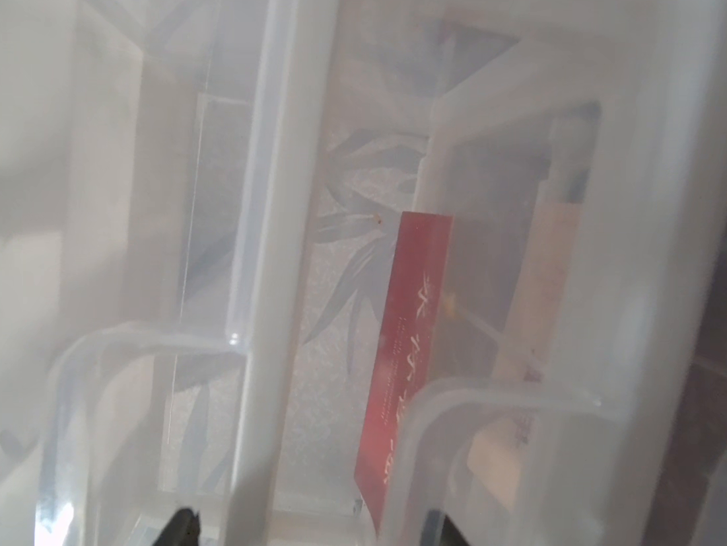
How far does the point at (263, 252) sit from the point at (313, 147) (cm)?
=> Approximately 1.8 cm
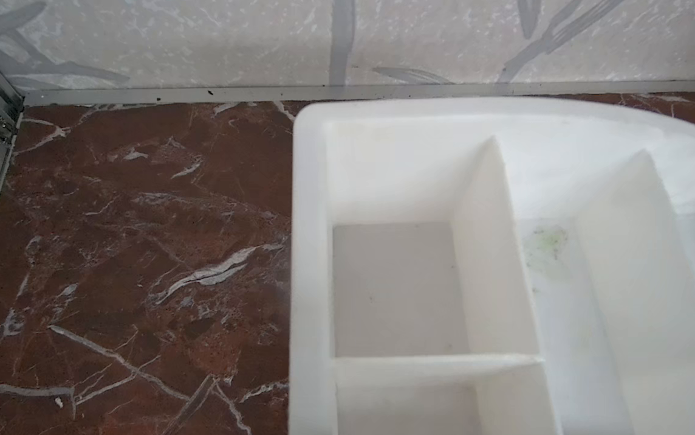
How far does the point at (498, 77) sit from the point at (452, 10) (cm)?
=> Approximately 11.9 cm
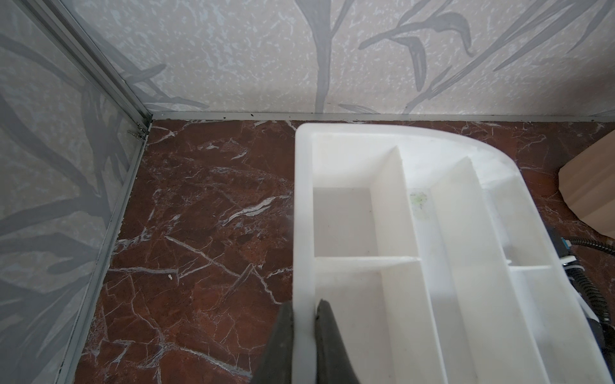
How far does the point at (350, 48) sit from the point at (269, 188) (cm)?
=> Approximately 27.3 cm
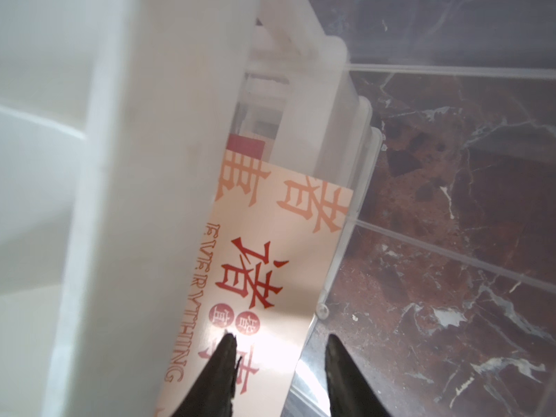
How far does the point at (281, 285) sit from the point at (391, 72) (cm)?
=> Approximately 22.1 cm
